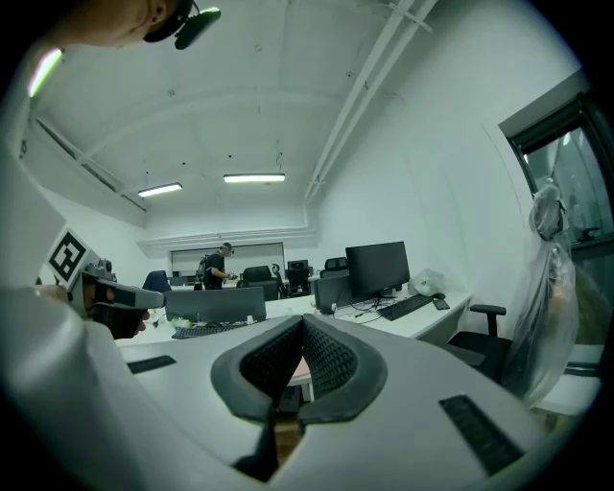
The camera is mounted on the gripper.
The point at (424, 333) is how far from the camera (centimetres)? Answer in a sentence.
In camera coordinates, the point at (424, 333) has a depth of 52.7 centimetres.
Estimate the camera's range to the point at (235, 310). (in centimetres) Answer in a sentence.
Relative to the camera, the point at (235, 310) sits at a depth of 90.8 centimetres.
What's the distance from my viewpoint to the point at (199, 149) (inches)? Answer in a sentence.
The point at (199, 149) lies at roughly 84.2 inches from the camera.
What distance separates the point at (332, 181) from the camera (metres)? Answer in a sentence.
In this image, the depth of the point at (332, 181) is roughly 3.061 metres.
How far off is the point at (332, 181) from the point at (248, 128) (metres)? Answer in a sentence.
Between the point at (248, 128) and the point at (332, 181), the distance is 1.981 metres.
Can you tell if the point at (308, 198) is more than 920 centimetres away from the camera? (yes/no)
No
